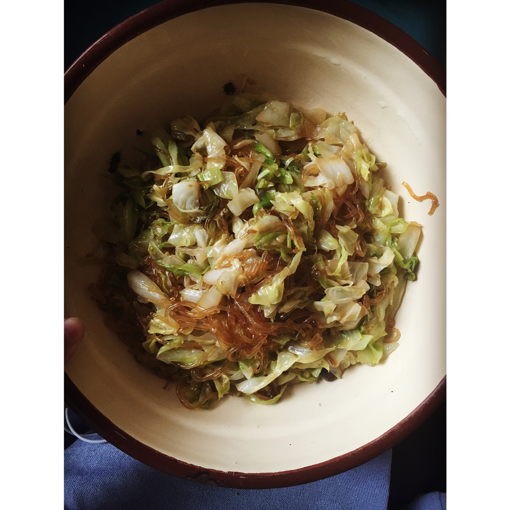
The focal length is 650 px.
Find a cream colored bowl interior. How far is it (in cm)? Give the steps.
Location: (304, 82)
Edges: (254, 4), (269, 471)
Size in pixels = √((269 − 254)² + (471 − 4)²) = 467 px
Actual size ≈ 24.3 cm
Depth = focal length × actual size / size in pixels = 650 × 24.3 / 467 = 33.8 cm
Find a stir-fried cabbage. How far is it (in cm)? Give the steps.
Location: (256, 253)
Edges: (108, 316), (396, 194)
Size in pixels = √((396 − 108)² + (316 − 194)²) = 313 px
Actual size ≈ 16.6 cm
Depth = focal length × actual size / size in pixels = 650 × 16.6 / 313 = 34.5 cm
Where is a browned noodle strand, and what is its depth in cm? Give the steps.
Location: (424, 198)
Edges: (402, 183), (437, 207)
Size in pixels = √((437 − 402)² + (207 − 183)²) = 42 px
Actual size ≈ 2.2 cm
Depth = focal length × actual size / size in pixels = 650 × 2.2 / 42 = 34.0 cm
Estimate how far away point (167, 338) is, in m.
0.343
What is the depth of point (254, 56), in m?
0.347
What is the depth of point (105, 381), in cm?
33.3
